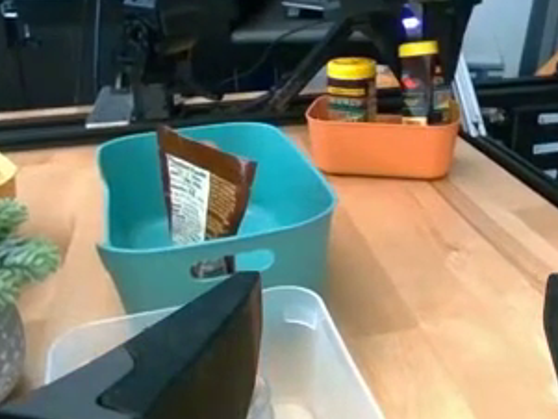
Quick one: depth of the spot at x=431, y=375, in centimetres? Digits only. 34.0
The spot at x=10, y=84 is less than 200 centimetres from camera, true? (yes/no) yes
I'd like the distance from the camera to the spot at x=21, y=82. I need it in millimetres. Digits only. 1210
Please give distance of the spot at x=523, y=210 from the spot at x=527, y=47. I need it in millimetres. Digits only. 1190
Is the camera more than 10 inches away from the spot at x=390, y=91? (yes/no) yes
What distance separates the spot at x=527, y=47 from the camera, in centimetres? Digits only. 153.4
